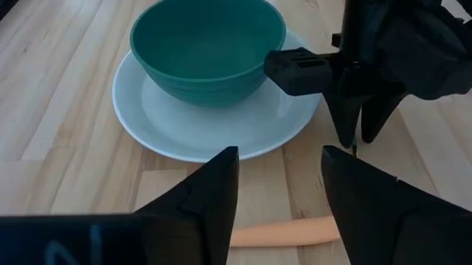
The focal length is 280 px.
Q: lateral offset of the plate near (186,131) from the end effector's fingertips. I need it in meters.
Answer: Left 0.084 meters.
Left or right of the gripper: the bowl near (206,34)?
Answer: Left.
If the hand keeps moving straight where it points, how far until the fingertips are level with the bowl near (206,34)? I need it in meters.
Answer: 0.243 meters.
Is the gripper going to be short of the plate near (186,131) even after moving 0.07 meters in the direction it points? True or false?
Answer: True.
